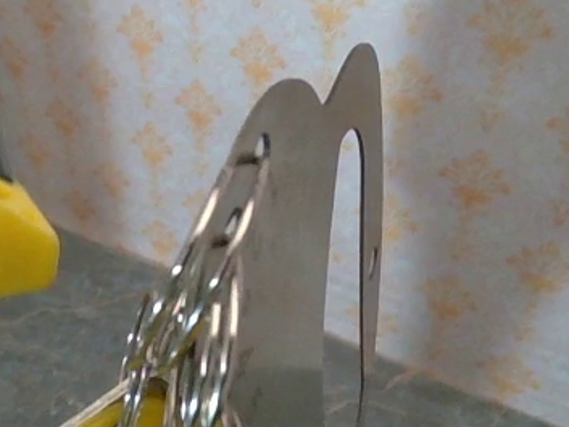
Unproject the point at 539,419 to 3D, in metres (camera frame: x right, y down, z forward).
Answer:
(0.243, 0.197, 0.591)

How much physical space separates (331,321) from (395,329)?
75mm

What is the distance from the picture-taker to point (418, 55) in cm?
50.9

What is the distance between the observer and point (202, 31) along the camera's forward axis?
608mm

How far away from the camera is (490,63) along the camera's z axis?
483 mm

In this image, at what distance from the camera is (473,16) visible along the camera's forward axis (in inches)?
18.70

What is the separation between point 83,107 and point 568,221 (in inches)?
21.10

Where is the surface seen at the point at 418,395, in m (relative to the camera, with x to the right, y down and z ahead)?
(0.133, 0.181, 0.615)

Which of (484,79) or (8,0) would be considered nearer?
(484,79)

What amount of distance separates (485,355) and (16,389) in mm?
463

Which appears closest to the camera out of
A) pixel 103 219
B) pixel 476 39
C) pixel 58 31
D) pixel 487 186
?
pixel 476 39

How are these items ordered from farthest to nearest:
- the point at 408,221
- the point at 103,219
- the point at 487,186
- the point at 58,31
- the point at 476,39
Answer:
the point at 103,219 > the point at 58,31 > the point at 408,221 > the point at 487,186 > the point at 476,39

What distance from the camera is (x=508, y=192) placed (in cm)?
51.7

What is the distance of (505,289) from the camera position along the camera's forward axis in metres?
0.557

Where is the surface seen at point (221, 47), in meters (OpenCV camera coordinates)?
(-0.059, -0.154, 0.604)

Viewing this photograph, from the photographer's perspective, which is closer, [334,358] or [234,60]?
[234,60]

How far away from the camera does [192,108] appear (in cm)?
65.8

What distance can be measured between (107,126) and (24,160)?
193mm

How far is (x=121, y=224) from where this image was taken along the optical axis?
2.650ft

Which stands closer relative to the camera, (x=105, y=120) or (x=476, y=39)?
(x=476, y=39)

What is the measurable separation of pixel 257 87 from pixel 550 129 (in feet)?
0.857

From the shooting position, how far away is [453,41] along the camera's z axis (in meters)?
0.490

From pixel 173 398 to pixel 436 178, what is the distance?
504 millimetres
